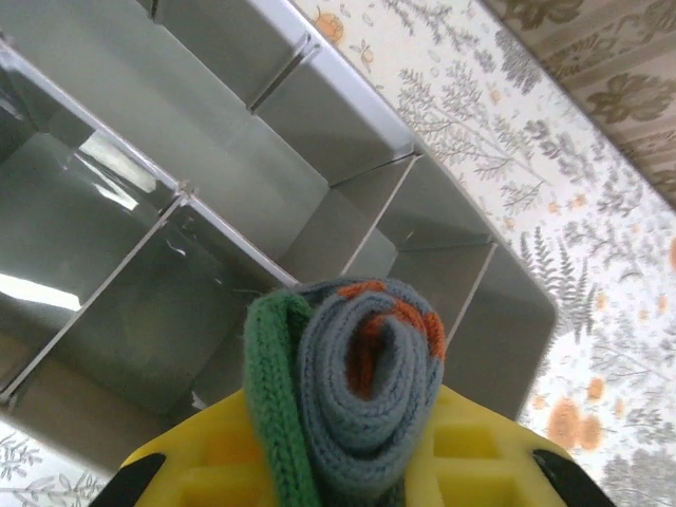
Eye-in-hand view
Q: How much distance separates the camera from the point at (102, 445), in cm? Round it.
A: about 13 centimetres
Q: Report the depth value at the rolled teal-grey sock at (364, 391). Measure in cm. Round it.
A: about 7 centimetres
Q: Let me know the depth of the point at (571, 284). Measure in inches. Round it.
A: about 14 inches
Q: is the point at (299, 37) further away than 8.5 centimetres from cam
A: yes
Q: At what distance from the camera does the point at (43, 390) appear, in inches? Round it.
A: about 5 inches
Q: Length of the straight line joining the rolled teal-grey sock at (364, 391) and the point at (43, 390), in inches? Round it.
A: about 5 inches
